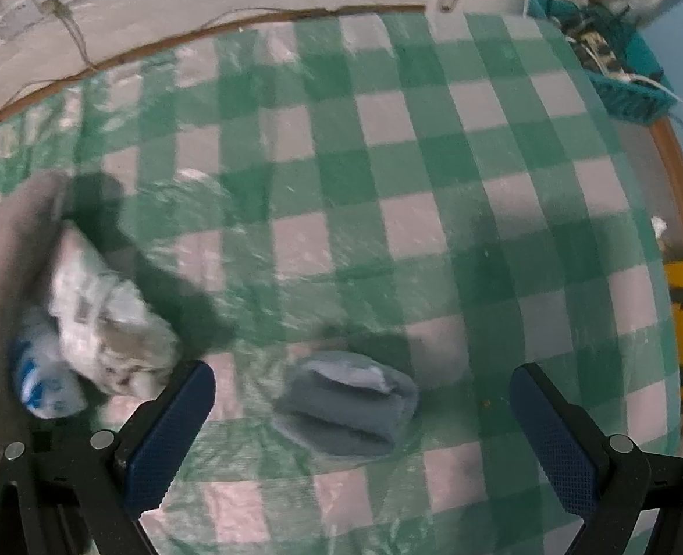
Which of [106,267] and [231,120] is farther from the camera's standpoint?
[231,120]

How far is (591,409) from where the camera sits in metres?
0.152

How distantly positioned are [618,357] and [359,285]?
6.02 inches

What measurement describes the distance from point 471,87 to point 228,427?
0.245 meters

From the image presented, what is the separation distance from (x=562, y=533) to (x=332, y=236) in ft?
0.731

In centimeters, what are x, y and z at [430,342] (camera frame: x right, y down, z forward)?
(4.4, 3.3, 17.4)

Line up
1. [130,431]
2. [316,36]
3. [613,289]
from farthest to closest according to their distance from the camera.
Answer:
[316,36], [613,289], [130,431]

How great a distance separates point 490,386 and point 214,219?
0.174m

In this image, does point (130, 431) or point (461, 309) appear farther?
point (461, 309)

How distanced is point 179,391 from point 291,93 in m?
0.183

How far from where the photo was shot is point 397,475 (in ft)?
0.525

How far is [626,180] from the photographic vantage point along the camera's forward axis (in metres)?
0.164

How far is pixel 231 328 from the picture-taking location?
18.4 cm

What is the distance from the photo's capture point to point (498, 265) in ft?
0.578

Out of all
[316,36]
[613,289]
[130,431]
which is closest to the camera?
[130,431]

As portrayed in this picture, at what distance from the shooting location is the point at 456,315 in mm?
175

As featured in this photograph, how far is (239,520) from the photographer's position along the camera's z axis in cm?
15.4

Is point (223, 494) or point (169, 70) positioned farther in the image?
point (169, 70)

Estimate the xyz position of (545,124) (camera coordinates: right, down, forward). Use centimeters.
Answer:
(12.7, -9.5, 18.3)

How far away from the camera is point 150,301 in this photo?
18.8cm

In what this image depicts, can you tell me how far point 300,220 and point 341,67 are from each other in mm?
103

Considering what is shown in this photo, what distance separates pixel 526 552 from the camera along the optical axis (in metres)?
0.140

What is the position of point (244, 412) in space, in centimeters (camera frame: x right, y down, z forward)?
(-5.1, 7.0, 17.3)
